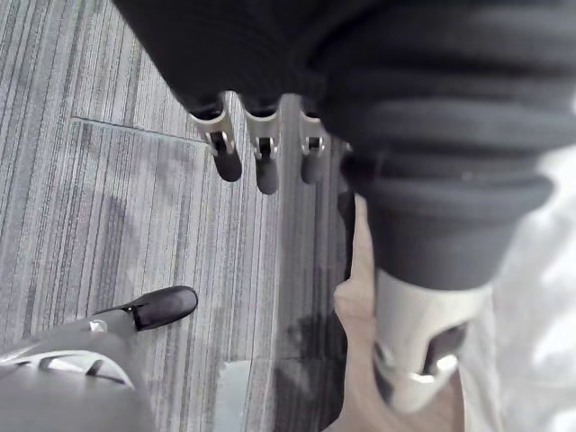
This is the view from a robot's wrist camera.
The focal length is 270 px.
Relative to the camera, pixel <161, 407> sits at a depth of 52.1 centimeters.
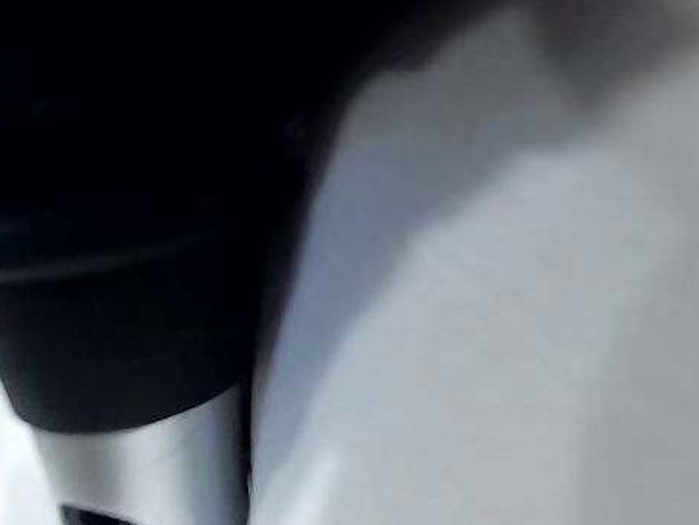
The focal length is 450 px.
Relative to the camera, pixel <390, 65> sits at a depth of 6.4 centimeters.
